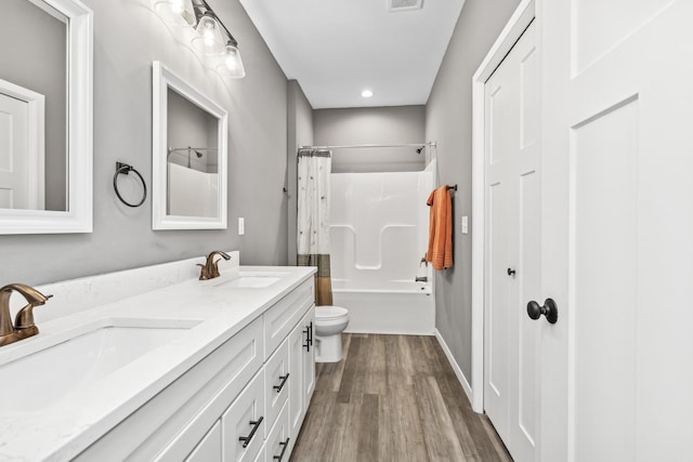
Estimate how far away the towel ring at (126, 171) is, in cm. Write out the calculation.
Opposite edges: (129, 164), (129, 207)
Physical size ≈ 15.0 cm
Size in the image = 207 − 164 = 43 px
Focal length ≈ 320 px
Depth = focal length × physical size / size in the image = 320 × 15.0 / 43 = 111.6 cm
